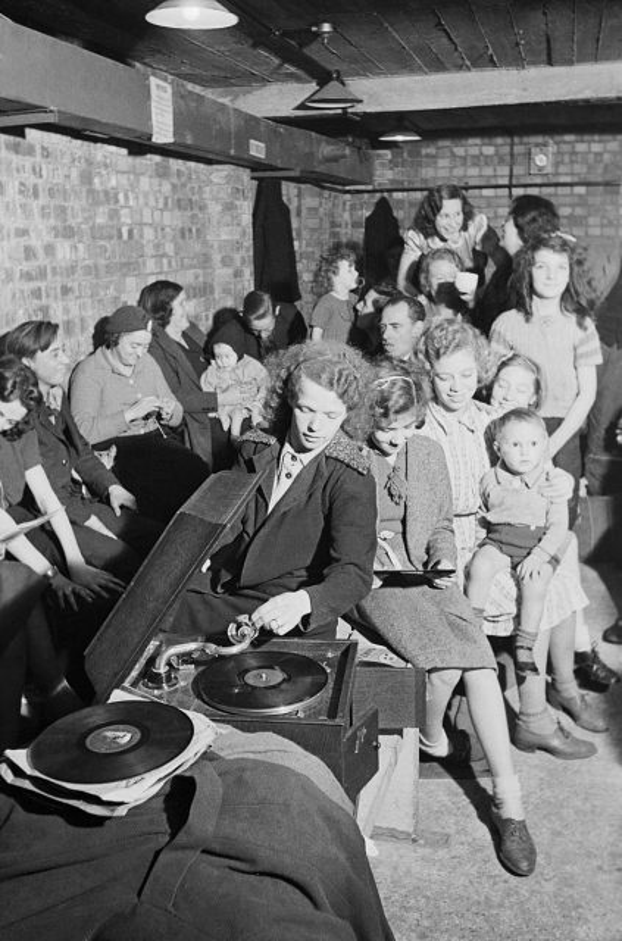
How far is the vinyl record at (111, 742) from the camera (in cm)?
194.1
